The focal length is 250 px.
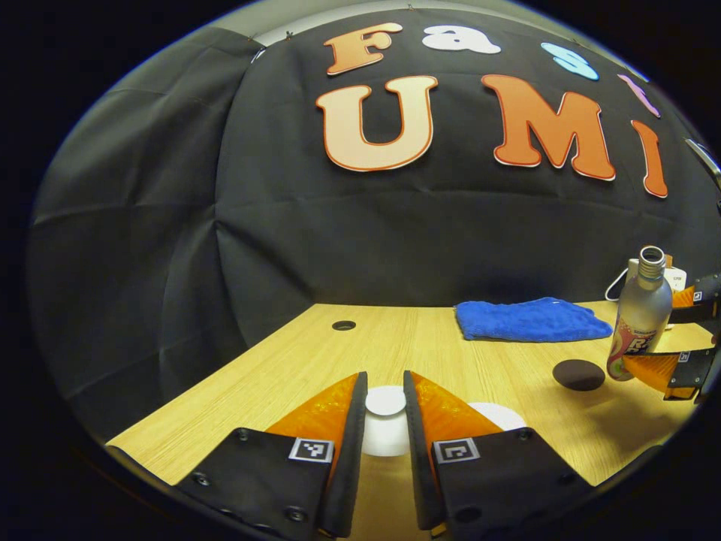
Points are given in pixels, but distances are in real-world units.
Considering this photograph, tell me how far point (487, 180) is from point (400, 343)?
456 mm

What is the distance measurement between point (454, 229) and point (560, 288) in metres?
0.354

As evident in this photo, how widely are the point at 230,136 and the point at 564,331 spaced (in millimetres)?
1044

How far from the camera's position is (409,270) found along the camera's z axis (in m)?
0.612

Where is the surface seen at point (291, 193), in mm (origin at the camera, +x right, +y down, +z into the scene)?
(-192, -240, 613)

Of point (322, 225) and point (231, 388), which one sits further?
point (322, 225)

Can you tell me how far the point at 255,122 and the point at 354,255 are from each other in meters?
0.571

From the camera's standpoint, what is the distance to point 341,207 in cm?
60.5

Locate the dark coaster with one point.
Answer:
[578,374]

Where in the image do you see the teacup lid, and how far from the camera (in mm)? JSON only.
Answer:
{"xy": [386, 401], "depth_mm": 112}

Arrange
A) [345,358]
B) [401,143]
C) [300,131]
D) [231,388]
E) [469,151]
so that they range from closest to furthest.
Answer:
[231,388] < [345,358] < [469,151] < [401,143] < [300,131]

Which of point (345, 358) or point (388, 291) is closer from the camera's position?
point (345, 358)

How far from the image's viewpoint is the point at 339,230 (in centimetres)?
62.7

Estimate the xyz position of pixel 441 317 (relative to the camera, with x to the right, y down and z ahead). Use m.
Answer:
(0.200, 0.133, 0.564)

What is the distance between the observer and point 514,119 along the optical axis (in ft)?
1.190

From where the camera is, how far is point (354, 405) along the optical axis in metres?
0.102

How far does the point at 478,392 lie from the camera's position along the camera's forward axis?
260mm

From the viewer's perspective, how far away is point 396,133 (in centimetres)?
50.0

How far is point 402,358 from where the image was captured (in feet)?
1.287
